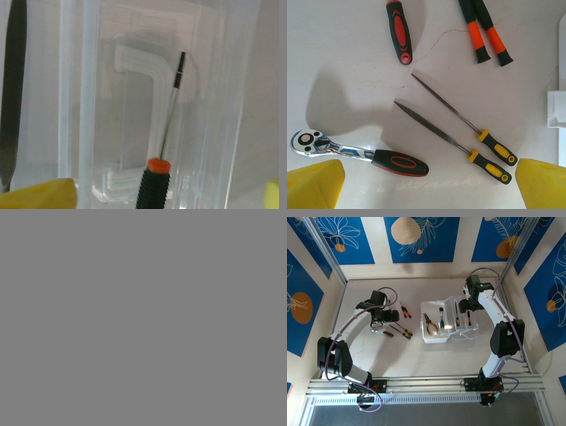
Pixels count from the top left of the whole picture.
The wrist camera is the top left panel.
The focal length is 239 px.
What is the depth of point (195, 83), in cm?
21.8
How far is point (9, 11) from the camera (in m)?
0.19
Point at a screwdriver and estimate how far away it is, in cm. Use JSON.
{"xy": [152, 202], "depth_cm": 10.9}
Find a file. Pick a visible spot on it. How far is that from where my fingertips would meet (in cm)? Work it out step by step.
Where the fingertips would meet: at (170, 190), depth ≈ 9.4 cm
File: at (12, 81), depth ≈ 20.2 cm
Ahead = object depth - fingertip depth = 20.2 - 9.4 = 10.8 cm
Right of the fingertips ≈ -13.3 cm
Down from the fingertips ≈ -5.4 cm
Distance = √(ahead² + right² + down²) = √(10.8² + (-13.3)² + (-5.4)²) = 18.0 cm
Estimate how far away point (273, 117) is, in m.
0.23
